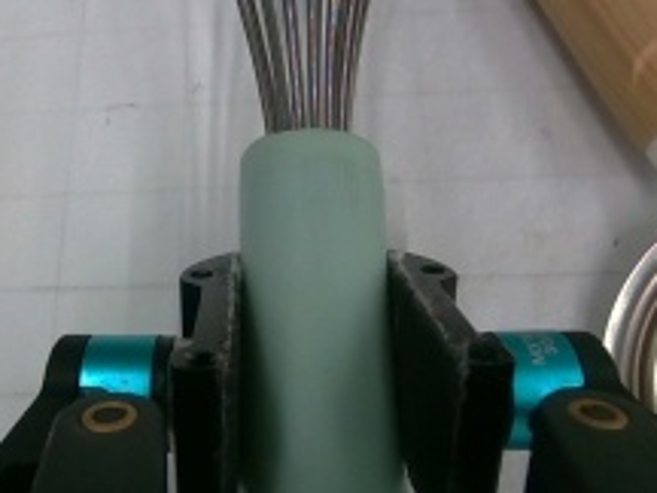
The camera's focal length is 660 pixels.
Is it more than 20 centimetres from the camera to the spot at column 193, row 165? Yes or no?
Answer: No.
